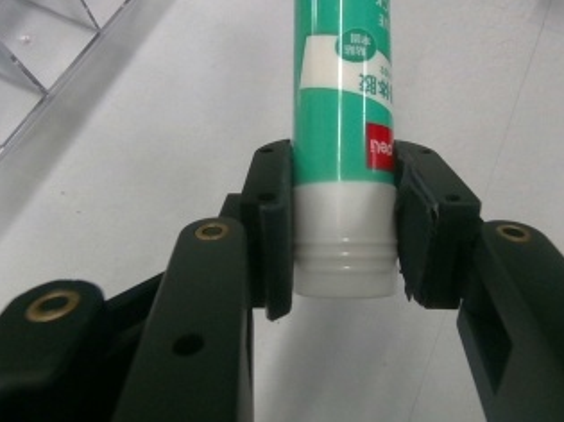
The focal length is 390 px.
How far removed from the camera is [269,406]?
0.476 feet

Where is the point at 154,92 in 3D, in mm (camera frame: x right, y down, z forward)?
(-61, -57, 192)

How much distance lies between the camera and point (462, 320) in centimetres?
7.8

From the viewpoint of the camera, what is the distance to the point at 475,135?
18.4cm

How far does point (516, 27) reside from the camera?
0.682 feet

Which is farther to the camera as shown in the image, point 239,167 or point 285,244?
point 239,167

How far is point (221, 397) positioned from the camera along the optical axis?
4.5 cm

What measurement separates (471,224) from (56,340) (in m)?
0.071

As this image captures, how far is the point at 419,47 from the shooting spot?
0.663ft

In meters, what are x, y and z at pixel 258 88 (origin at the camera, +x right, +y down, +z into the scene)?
(-0.011, -0.060, 0.193)

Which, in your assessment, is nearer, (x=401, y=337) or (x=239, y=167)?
(x=401, y=337)

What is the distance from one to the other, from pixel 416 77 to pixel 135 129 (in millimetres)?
141

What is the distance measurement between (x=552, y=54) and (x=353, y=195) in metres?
0.196

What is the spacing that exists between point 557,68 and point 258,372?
217 mm

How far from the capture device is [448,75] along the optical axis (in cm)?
19.6

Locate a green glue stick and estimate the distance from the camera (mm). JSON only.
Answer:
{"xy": [344, 131], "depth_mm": 86}

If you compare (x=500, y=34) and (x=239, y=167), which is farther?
(x=500, y=34)

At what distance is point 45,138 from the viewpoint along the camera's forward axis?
0.603 feet
